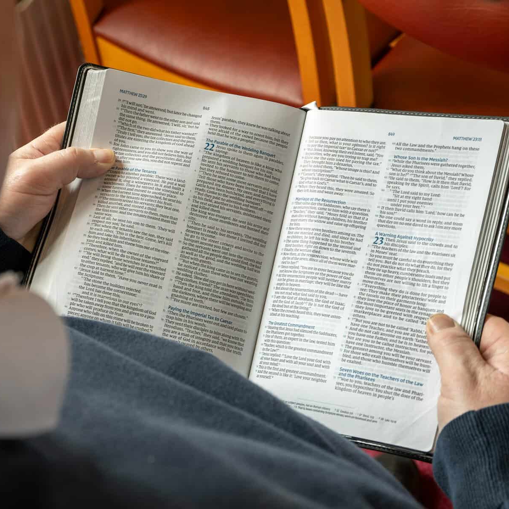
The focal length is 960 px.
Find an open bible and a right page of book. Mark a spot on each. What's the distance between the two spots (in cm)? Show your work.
Open bible: pixel (286, 239), depth: about 61.0 cm
Right page of book: pixel (374, 268), depth: about 59.0 cm
Offset across the image: about 5.5 cm
Depth offset = 61.0 - 59.0 = 2.0 cm
Straight-line distance = sqrt(offset across the image^2 + depth offset^2) = sqrt(5.5^2 + 2.0^2) = 5.9 cm
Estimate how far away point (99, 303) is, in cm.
59.7
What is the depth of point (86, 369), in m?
0.42
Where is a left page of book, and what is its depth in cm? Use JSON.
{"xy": [173, 213], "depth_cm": 60.7}
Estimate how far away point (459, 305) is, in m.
0.57
